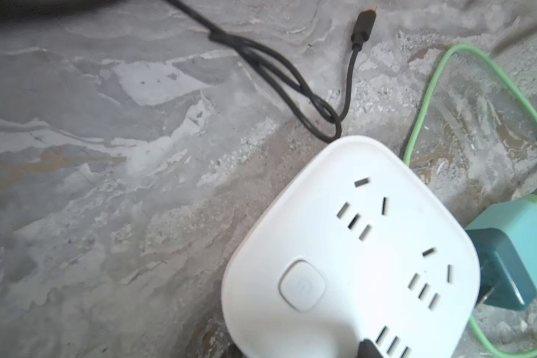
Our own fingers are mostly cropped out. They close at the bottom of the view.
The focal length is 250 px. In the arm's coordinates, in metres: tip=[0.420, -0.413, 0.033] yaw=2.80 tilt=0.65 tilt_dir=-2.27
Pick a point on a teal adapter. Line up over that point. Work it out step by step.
Teal adapter: at (519, 254)
Where the gripper would land: (297, 356)
Offset right in the image: about 0.119 m
Offset up in the image: about 0.033 m
Image right, in the arm's axes = (cos(yaw), sin(yaw)) = (cos(2.80), sin(2.80)) = (-0.942, 0.335)
Image up, in the arm's axes = (-sin(yaw), cos(yaw)) = (-0.335, -0.942)
Move = offset right * image right + offset up * image up = 0.119 * (-0.942, 0.335) + 0.033 * (-0.335, -0.942) = (-0.123, 0.009) m
Target = tip + move = (0.420, -0.413) + (-0.123, 0.009) = (0.297, -0.404) m
Distance to move = sqrt((-0.123)^2 + 0.009^2) = 0.123 m
Lined up before the move (within 0.02 m)? 0.123 >= 0.02, so no
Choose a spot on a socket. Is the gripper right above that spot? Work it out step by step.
Socket: at (354, 264)
Where the gripper would land: (297, 356)
Offset right in the image: about 0.021 m
Offset up in the image: about 0.031 m
Image right, in the arm's axes = (cos(yaw), sin(yaw)) = (cos(2.80), sin(2.80)) = (-0.942, 0.335)
Image up, in the arm's axes = (-sin(yaw), cos(yaw)) = (-0.335, -0.942)
Move = offset right * image right + offset up * image up = 0.021 * (-0.942, 0.335) + 0.031 * (-0.335, -0.942) = (-0.030, -0.022) m
Target = tip + move = (0.420, -0.413) + (-0.030, -0.022) = (0.390, -0.435) m
Distance to move = sqrt((-0.030)^2 + (-0.022)^2) = 0.037 m
Lined up (within 0.02 m)? 0.037 >= 0.02, so no
